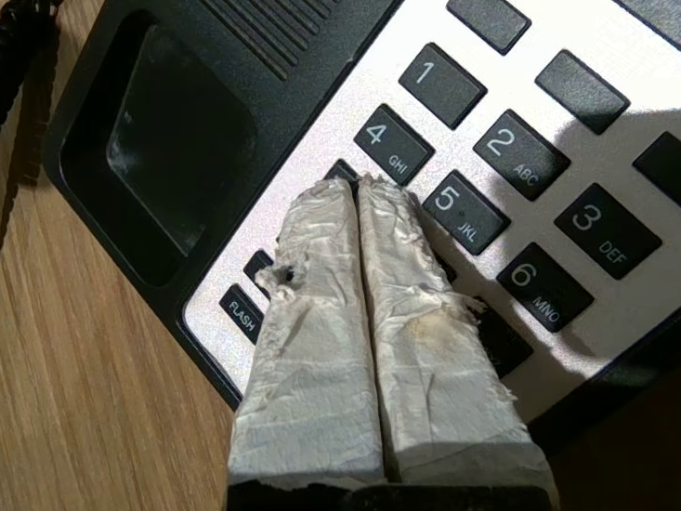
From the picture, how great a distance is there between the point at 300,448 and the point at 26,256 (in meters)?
0.188

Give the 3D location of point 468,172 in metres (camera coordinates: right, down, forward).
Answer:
(0.025, -0.016, 0.118)

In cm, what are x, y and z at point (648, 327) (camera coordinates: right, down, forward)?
(5.4, 1.3, 10.9)

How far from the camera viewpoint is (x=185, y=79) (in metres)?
0.151

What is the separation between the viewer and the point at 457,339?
84 mm

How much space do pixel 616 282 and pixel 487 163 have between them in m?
0.031

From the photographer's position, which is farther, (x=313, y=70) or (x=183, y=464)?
(x=183, y=464)

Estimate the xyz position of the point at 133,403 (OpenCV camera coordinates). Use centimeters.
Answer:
(-7.2, 5.1, 20.5)

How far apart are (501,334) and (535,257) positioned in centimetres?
1.7

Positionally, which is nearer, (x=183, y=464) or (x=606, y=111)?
(x=606, y=111)

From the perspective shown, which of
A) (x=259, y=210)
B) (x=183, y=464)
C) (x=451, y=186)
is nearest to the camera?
(x=451, y=186)

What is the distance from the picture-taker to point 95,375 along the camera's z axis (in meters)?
0.211

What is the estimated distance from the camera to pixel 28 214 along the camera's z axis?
216 millimetres

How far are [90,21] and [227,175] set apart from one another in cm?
9.7

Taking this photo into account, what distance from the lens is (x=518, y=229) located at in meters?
0.116

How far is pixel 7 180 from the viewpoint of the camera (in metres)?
0.218

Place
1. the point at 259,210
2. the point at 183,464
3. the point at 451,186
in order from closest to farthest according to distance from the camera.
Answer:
1. the point at 451,186
2. the point at 259,210
3. the point at 183,464

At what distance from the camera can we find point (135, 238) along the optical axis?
164mm

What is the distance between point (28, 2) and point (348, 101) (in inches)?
5.57

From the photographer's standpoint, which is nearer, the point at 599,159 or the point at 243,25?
the point at 599,159

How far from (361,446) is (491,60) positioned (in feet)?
0.251

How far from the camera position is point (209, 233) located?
148 mm

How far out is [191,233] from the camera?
6.35 inches
